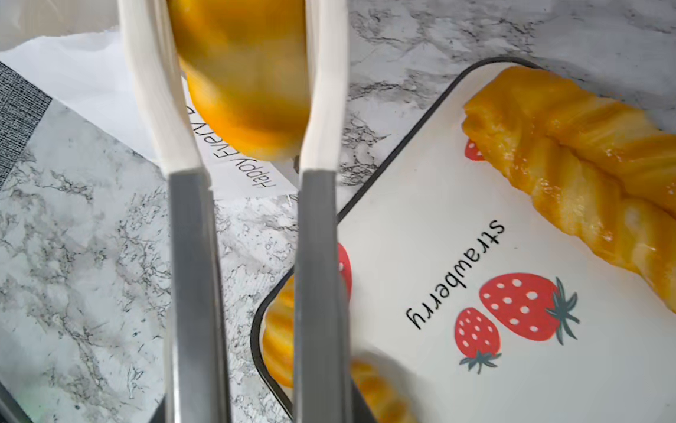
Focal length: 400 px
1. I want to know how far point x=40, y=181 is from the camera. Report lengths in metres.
about 0.504 m
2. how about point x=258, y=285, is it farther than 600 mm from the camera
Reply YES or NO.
NO
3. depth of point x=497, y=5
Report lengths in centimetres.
about 41.7 cm
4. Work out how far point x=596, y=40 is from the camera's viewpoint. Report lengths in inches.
about 15.3 in
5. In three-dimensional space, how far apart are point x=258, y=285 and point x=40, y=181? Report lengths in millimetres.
about 377 mm
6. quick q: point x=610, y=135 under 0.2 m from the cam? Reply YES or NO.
NO
